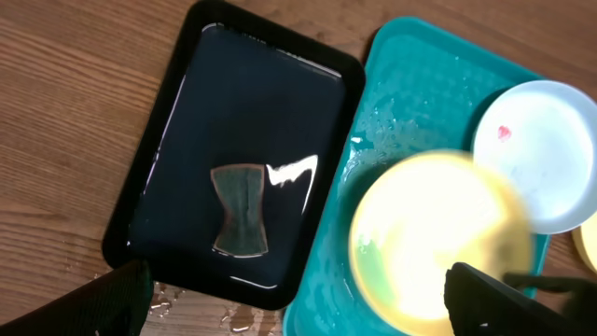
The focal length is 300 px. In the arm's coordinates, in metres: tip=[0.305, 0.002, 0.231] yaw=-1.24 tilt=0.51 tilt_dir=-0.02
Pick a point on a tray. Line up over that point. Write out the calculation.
Tray: pixel (438, 78)
Where the gripper would land: (256, 205)
Offset right in the image ≈ 0.219 m
Offset up in the image ≈ 0.152 m
Image right, in the arm's axes = (cos(yaw), sin(yaw)) = (cos(-1.24), sin(-1.24)) = (0.325, -0.946)
Image up, in the arm's axes = (-sin(yaw), cos(yaw)) = (0.946, 0.325)
Move = offset right × image right + offset up × image up = 0.219 × (0.325, -0.946) + 0.152 × (0.946, 0.325) = (0.215, -0.158) m
Goal = tip + move = (0.305, 0.002) + (0.215, -0.158) = (0.520, -0.156) m
Length of the move = √(0.215² + (-0.158)²) = 0.267 m
Lined up before the move (within 0.02 m)? 0.267 ≥ 0.02, so no
